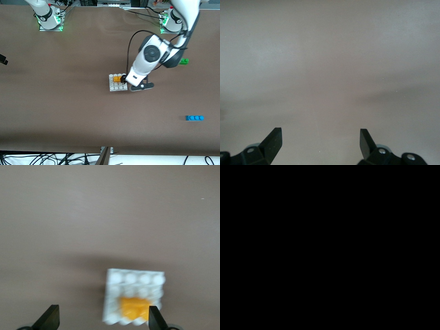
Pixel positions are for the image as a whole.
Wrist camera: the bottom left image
> Looking at this photo, what's the depth of the yellow block at (134, 307)?
13.0 in
> What distance is the spot at (83, 176) from the camera at?
12.6 in
> Identify whichever of the spot at (15, 229) and the spot at (216, 287) lies farther from the camera.
the spot at (216, 287)
> Given 6 in, is the spot at (173, 300) nearer the camera than that? Reply YES or NO.
NO
